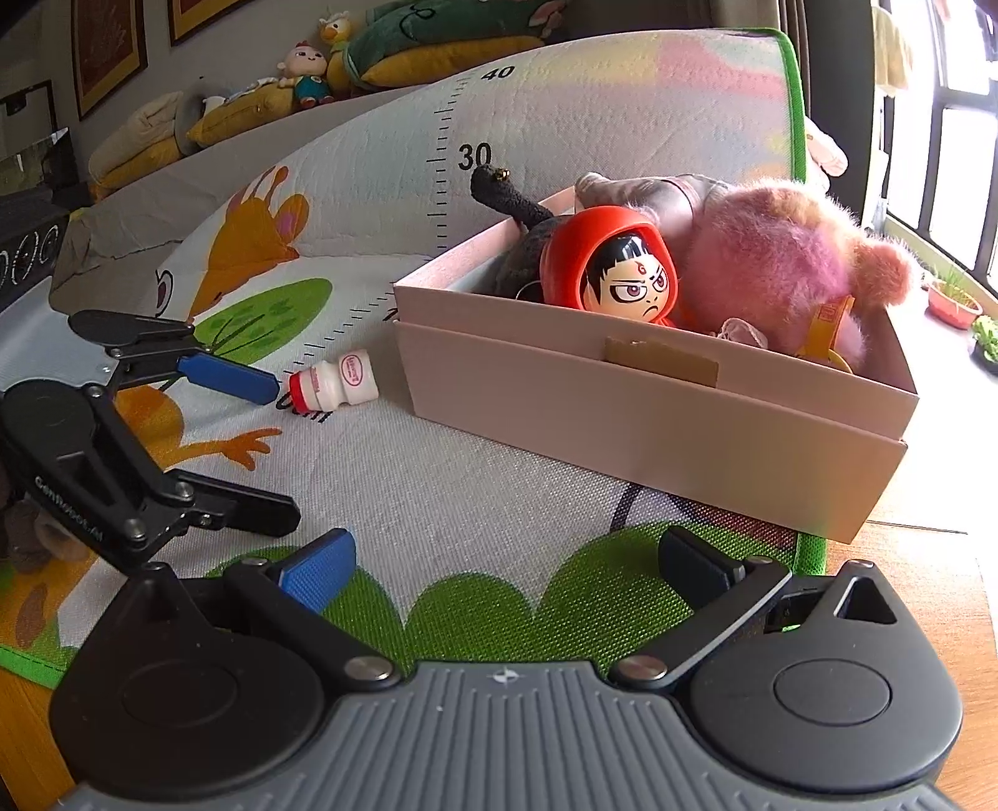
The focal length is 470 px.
Question: Planning a pinch grasp on the white bottle-like toy at (324,387): how wide is it (mm)? A rough figure will do. Format: JSON
Answer: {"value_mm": 24}

Question: How distant is the doll at (303,66) from the red cap at (566,254) (mm)? A rough figure will do. Format: JSON
Answer: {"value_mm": 1352}

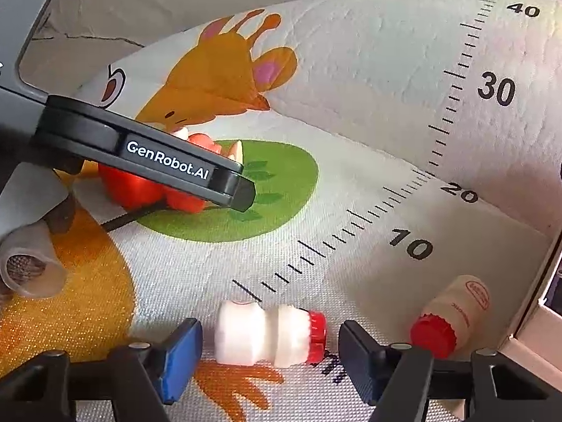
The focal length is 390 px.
Question: How distant is the red cap at (433,333) from the white bottle-like toy at (285,336) (mm)? A rough figure will do. Format: JSON
Answer: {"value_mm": 70}

